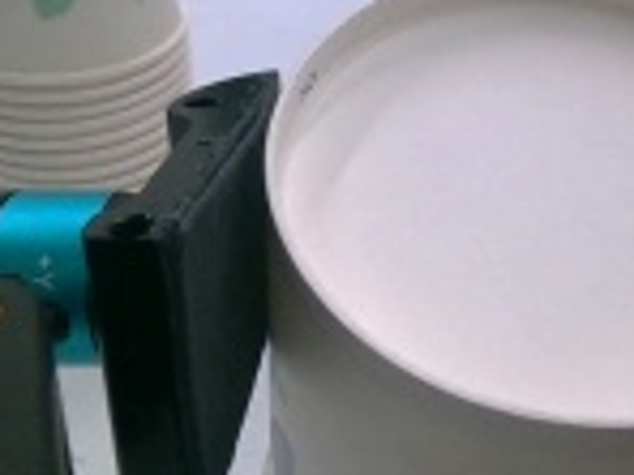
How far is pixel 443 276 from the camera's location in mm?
83

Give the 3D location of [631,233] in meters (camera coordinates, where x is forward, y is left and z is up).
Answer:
(0.084, -0.029, 0.000)

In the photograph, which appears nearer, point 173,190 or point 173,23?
point 173,190

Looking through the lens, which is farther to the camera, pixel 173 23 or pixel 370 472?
pixel 173 23

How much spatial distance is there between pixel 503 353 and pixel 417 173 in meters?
0.021

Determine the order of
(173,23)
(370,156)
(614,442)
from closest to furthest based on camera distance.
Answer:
1. (614,442)
2. (370,156)
3. (173,23)

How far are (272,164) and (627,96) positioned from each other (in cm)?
3.9

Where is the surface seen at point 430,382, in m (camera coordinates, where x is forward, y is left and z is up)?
(0.073, -0.009, -0.011)

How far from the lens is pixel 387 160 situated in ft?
0.299

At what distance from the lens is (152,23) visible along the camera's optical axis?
27.7 cm

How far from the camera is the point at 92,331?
0.281 ft

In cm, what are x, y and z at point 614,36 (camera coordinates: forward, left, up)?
(10.3, -3.4, 2.3)

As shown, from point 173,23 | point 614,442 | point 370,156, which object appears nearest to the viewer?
point 614,442

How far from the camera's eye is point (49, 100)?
0.892ft

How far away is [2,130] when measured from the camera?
0.921 feet

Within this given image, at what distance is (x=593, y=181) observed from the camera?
0.088m

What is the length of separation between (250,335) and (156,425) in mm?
14

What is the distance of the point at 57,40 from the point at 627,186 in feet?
0.681

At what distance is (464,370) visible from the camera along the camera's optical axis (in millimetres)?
77

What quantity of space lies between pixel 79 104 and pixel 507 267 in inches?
8.38

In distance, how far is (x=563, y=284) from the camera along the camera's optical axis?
0.268ft

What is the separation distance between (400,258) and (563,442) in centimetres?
2.2
